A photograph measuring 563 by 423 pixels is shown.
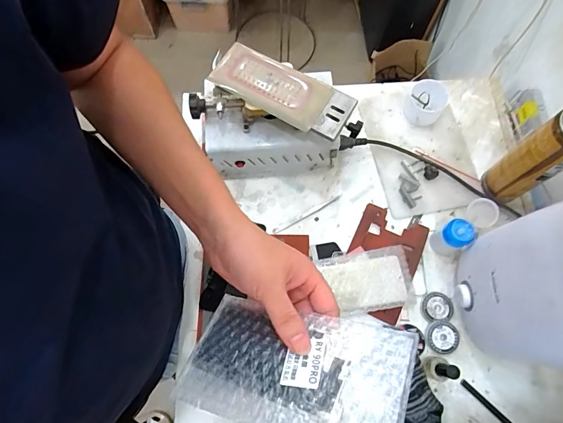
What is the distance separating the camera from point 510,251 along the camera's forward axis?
0.45m

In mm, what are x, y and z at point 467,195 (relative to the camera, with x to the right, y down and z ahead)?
(316, -28, 637)

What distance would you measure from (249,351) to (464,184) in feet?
1.65

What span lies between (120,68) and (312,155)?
341mm

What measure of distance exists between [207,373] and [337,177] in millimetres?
419

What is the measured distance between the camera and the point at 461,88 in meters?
0.70

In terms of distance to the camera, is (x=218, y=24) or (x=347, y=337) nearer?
(x=347, y=337)

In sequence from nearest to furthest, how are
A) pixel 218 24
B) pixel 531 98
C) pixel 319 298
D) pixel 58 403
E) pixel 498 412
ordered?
1. pixel 58 403
2. pixel 319 298
3. pixel 498 412
4. pixel 531 98
5. pixel 218 24

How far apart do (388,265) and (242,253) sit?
34.2 centimetres

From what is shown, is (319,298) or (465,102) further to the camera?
(465,102)

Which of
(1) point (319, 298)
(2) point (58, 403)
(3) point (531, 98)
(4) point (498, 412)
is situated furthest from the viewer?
(3) point (531, 98)

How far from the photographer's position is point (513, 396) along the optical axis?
0.55 meters

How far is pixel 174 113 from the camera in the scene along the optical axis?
35.7 centimetres

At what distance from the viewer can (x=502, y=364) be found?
55.8 centimetres

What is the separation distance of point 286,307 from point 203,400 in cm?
9.7

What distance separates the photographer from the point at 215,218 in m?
0.32

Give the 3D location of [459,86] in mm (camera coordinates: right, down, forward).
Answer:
(333, -234, 703)

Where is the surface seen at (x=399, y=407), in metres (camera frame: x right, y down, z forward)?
(0.079, 0.131, 0.252)

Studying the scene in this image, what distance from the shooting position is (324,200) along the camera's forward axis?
0.65m

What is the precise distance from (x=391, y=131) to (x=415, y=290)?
0.927ft

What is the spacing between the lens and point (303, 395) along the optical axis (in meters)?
0.28

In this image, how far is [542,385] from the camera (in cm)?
59.0

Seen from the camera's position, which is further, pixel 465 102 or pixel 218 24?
pixel 218 24
